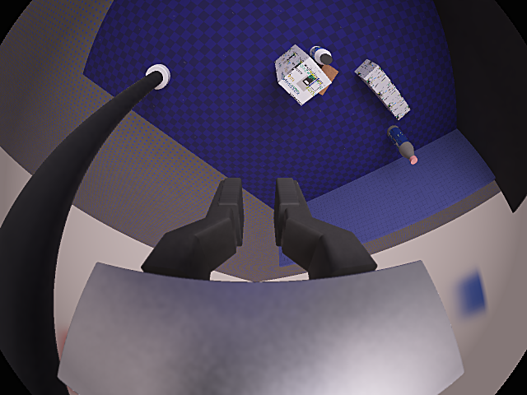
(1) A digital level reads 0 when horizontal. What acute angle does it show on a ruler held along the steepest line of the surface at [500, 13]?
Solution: Roughly 90 deg.
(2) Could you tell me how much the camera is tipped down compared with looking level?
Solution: Roughly 37 deg.
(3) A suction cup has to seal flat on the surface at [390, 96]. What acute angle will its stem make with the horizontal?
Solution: Roughly 90 deg.
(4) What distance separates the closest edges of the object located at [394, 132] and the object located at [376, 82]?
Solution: Roughly 0.081 m.
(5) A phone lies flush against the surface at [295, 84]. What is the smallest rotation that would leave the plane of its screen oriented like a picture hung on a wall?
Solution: Roughly 90 deg.
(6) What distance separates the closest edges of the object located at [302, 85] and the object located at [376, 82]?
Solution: Roughly 0.149 m.
